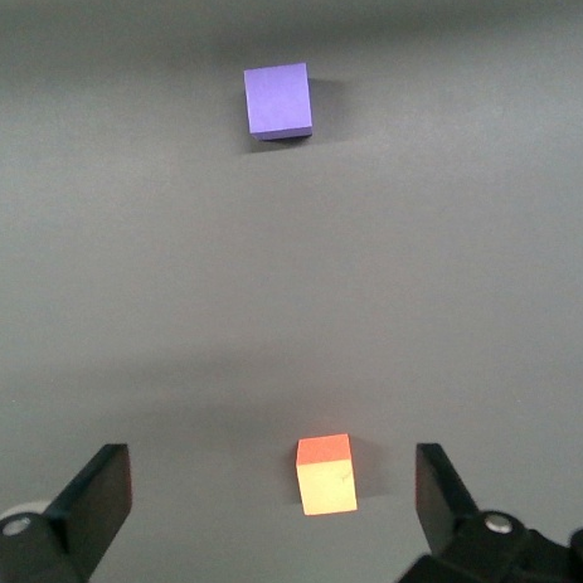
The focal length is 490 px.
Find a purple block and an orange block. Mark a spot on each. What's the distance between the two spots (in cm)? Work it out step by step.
Purple block: at (277, 100), depth ≈ 47.7 cm
Orange block: at (326, 475), depth ≈ 54.0 cm
Difference in the image plane ≈ 39.6 cm
Depth difference = 54.0 - 47.7 = 6.3 cm
Straight-line distance = sqrt(difference in the image plane^2 + depth difference^2) = sqrt(39.6^2 + 6.3^2) = 40.1 cm
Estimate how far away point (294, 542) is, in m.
0.62
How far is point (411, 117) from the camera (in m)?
0.52
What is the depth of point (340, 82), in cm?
52.2
